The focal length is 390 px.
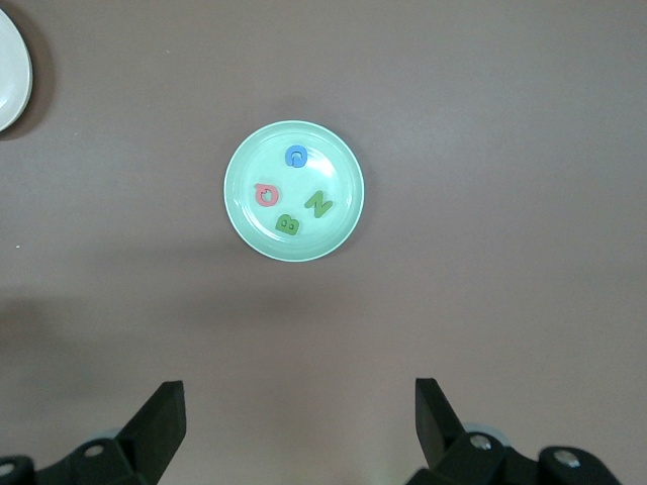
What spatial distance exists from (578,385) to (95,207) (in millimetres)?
796

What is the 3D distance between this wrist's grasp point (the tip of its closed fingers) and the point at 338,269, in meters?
0.43

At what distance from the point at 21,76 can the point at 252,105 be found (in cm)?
32.9

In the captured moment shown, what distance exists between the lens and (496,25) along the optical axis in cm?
53.2

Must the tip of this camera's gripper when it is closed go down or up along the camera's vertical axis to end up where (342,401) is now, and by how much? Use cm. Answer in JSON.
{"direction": "down", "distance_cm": 19.2}

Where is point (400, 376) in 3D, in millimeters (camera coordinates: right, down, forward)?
(118, 208, 614)

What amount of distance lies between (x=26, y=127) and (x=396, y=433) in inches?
29.13

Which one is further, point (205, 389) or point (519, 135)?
point (205, 389)

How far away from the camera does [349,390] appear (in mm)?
621

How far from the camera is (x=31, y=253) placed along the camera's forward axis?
1.988 feet

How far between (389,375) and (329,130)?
0.38 metres

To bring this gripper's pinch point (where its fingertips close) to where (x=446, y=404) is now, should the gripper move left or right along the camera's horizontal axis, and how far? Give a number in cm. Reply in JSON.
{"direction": "right", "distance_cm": 5.0}

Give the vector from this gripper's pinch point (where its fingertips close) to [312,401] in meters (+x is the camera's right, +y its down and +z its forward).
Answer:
(-0.010, 0.193, 0.462)

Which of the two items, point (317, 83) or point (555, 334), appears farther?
point (555, 334)

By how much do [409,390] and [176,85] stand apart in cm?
58.0

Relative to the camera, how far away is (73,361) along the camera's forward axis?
63.1cm

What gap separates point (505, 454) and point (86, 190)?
65.1 centimetres

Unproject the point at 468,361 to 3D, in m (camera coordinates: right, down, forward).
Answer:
(0.222, 0.182, 0.606)

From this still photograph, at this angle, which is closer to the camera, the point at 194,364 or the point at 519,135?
the point at 519,135

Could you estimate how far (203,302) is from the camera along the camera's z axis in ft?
1.99

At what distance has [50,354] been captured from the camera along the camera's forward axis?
63.1 cm

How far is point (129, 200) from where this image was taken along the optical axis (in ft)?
1.93

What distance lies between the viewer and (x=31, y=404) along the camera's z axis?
645 millimetres

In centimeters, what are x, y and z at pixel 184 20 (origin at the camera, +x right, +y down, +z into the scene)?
(-19.9, -31.5, 54.6)

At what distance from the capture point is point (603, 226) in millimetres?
567
